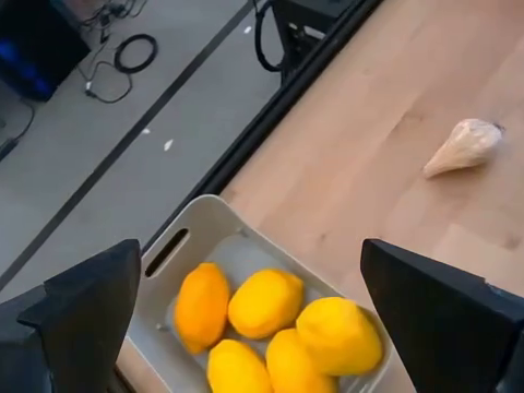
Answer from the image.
### Where along the depth axis is the grey tray seen at (222, 241), counting from the camera?
A. 0.579 meters B. 0.239 meters C. 0.372 meters D. 0.903 meters
C.

### Advance the TCP 0.1 meters along its approach direction: would it remain short of the papery whitish garlic bulb seen at (467, 149)?
A. Yes B. No
A.

### Align with the papery whitish garlic bulb seen at (467, 149): left or right?
A. left B. right
B.

### How far should you strafe to line up with the grey tray seen at (222, 241)?
Left by 0.008 meters

